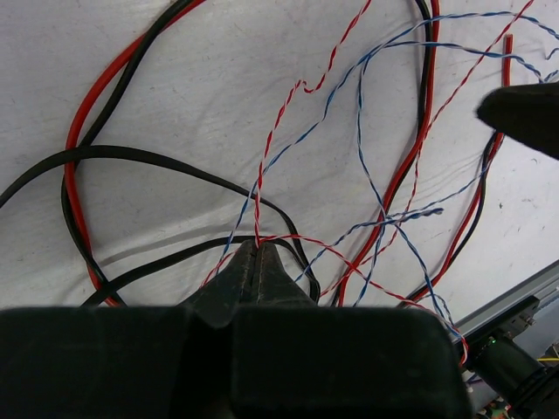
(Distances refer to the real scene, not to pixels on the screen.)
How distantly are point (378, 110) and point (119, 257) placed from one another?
0.501ft

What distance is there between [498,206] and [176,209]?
279 mm

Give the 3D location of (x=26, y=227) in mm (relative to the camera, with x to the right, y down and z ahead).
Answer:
(-98, 6, 135)

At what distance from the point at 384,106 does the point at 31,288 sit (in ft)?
0.636

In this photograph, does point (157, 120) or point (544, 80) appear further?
point (544, 80)

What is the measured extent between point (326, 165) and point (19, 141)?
0.137 metres

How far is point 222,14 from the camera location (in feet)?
0.426

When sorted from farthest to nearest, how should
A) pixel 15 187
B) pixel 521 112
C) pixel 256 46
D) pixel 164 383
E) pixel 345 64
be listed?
pixel 345 64, pixel 256 46, pixel 15 187, pixel 521 112, pixel 164 383

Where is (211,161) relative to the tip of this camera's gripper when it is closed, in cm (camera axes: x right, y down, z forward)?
(-2.3, -4.0, 0.8)

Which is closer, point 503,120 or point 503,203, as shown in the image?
point 503,120

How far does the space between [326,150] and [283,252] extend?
0.214 feet

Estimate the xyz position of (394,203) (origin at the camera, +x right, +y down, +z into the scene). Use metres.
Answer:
(0.082, -0.006, 0.231)

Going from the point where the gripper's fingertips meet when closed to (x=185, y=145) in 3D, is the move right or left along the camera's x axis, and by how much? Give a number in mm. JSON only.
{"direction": "left", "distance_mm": 32}

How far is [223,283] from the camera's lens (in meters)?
0.097

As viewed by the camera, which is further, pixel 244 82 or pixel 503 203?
pixel 503 203

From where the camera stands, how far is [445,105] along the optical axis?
0.208m

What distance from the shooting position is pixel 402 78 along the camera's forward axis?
184mm

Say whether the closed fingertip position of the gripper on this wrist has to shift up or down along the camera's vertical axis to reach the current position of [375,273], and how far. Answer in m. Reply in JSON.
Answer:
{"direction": "down", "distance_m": 0.030}

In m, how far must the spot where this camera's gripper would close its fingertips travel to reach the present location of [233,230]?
0.036

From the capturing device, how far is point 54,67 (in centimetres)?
11.5

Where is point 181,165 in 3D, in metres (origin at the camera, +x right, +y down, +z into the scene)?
(-0.040, -0.021, 0.150)

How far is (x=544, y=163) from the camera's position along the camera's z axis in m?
0.298

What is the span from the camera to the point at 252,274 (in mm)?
106

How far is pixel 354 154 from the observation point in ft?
0.636

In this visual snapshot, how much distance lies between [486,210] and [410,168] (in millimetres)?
123

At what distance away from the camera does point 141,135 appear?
13.8 cm

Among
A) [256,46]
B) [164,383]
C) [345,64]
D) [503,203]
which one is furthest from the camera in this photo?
[503,203]
